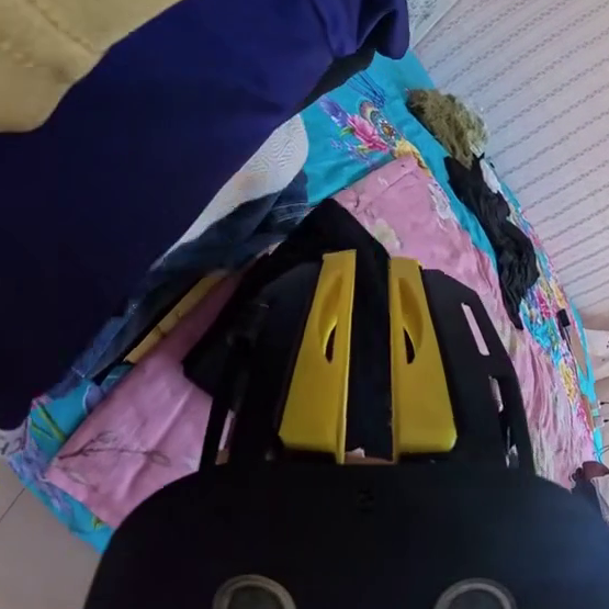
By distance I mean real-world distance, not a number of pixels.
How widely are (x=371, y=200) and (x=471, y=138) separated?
1009 millimetres

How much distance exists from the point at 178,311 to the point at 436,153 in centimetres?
110.6

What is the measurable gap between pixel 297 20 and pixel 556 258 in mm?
2626

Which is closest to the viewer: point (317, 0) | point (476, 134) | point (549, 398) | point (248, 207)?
point (317, 0)

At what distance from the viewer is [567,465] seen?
0.757m

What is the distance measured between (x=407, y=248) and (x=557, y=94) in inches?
75.49

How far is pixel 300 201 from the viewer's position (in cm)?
35.9

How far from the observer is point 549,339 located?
43.61 inches

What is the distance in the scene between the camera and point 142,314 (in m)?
0.270

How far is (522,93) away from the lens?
1.347 meters

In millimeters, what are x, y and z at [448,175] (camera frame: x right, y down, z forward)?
(524, -478, 991)

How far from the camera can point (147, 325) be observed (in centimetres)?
28.3

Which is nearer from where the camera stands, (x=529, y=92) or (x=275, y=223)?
(x=275, y=223)

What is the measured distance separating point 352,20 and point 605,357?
10.017ft

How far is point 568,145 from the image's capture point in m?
1.350

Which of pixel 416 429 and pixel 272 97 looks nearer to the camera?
pixel 416 429

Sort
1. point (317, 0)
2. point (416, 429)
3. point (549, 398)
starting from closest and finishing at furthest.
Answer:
point (416, 429) < point (317, 0) < point (549, 398)

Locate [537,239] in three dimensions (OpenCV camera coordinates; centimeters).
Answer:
(163.6, -42.0, 173.9)

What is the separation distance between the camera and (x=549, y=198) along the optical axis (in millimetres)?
1648

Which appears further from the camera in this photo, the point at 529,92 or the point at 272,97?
the point at 529,92

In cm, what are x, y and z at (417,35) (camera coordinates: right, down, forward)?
(62.4, -167.9, 136.6)

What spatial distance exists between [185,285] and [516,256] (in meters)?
1.231

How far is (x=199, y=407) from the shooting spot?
28.6 cm
